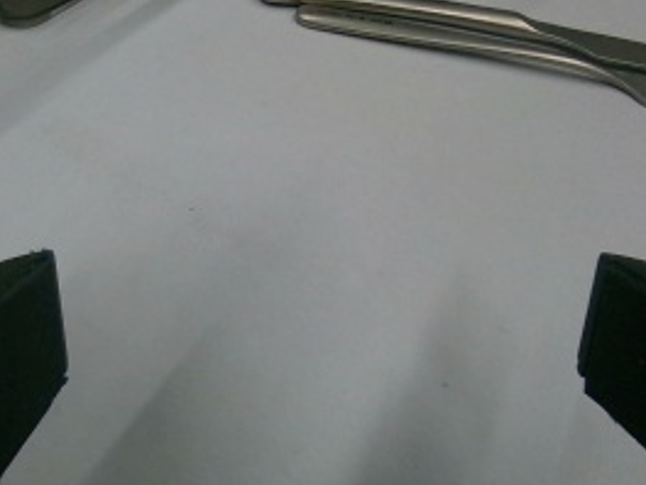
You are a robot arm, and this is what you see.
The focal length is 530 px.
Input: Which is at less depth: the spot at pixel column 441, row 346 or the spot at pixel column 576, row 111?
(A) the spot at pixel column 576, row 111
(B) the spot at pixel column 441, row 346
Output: B
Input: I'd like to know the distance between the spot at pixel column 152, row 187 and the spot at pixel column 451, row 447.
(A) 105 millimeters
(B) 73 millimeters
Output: A
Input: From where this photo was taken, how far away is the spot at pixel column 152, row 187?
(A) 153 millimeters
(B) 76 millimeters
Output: A
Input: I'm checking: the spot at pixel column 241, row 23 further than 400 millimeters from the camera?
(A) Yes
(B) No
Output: B
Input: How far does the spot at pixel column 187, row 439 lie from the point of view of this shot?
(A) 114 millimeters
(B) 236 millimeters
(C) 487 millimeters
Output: A
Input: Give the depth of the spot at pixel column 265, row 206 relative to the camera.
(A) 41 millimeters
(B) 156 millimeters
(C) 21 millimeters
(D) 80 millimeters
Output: B
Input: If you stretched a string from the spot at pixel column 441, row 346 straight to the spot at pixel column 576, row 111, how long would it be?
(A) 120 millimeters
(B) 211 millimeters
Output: A
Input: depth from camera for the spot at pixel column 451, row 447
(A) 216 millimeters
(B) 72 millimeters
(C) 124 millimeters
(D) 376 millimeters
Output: C
